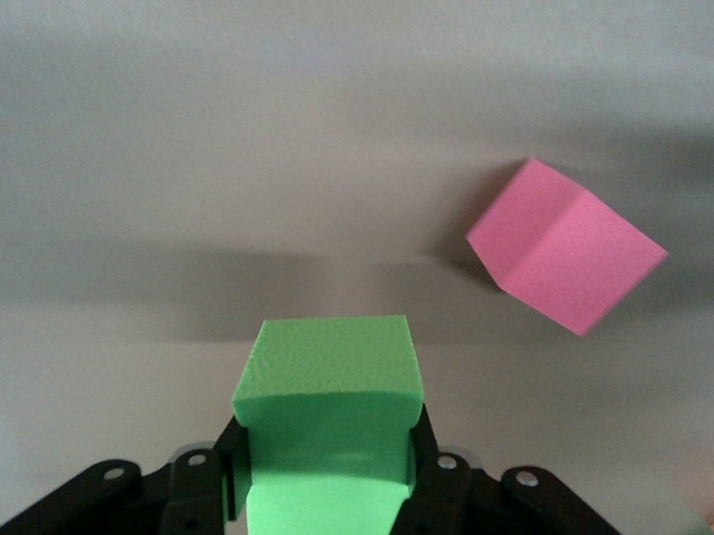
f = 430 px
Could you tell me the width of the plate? I can't tell, because I don't see any plate.
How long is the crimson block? Probably 8.3 centimetres.
